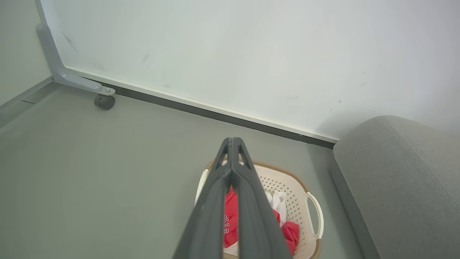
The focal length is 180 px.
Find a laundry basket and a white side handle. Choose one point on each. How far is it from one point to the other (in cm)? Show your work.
Laundry basket: at (278, 180), depth ~ 52.4 cm
White side handle: at (318, 235), depth ~ 40.1 cm
Offset across the image ~ 11.6 cm
Depth offset = 52.4 - 40.1 = 12.3 cm
Distance = sqrt(offset across the image**2 + depth offset**2) = sqrt(11.6**2 + 12.3**2) = 16.9 cm
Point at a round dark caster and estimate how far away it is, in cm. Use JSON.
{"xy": [104, 101], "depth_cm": 58.7}
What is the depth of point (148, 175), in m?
0.515
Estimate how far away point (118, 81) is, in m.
0.646
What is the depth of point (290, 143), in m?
0.820
